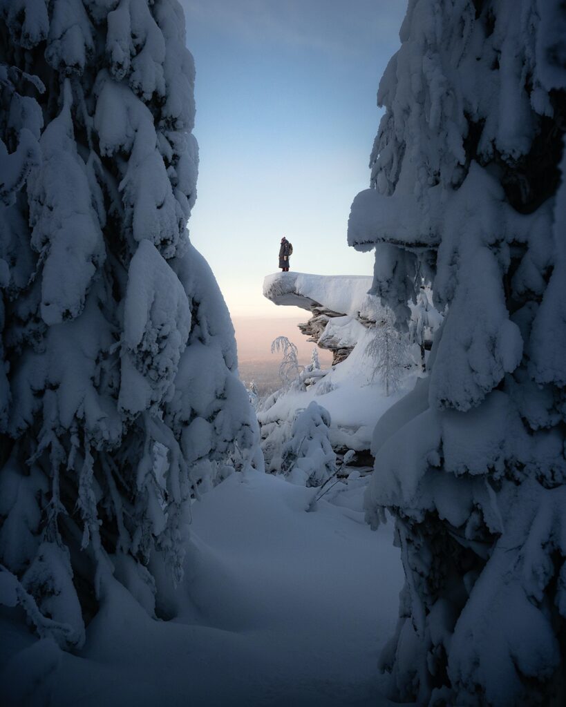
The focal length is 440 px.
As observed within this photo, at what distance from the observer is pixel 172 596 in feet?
15.1

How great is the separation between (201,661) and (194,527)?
461 cm

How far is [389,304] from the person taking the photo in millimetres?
4066

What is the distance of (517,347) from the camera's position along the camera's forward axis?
265 cm

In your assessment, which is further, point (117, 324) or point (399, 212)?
point (117, 324)

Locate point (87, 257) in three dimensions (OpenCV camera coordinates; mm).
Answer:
(-1702, -839, 3791)

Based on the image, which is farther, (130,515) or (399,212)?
(130,515)

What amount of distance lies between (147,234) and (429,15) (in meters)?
2.73

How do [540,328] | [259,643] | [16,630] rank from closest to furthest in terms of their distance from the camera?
[540,328] < [16,630] < [259,643]

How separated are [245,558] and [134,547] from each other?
3093mm

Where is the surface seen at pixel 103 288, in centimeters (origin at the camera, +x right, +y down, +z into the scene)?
(-175, -64, 425)

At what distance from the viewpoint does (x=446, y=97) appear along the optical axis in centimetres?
298

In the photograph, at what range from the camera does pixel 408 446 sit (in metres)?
3.02

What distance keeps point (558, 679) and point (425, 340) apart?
19384 mm

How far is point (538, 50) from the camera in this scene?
100 inches

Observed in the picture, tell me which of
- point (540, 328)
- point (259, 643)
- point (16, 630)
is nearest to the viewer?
point (540, 328)

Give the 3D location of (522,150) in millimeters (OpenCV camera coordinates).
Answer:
(1519, -1293, 2768)

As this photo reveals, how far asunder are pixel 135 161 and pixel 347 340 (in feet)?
71.5

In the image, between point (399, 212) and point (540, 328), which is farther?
point (399, 212)

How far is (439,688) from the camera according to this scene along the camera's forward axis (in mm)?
2984

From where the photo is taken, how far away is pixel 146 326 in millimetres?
3791

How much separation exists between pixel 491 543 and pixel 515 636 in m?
0.54

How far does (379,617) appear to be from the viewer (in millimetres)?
5285
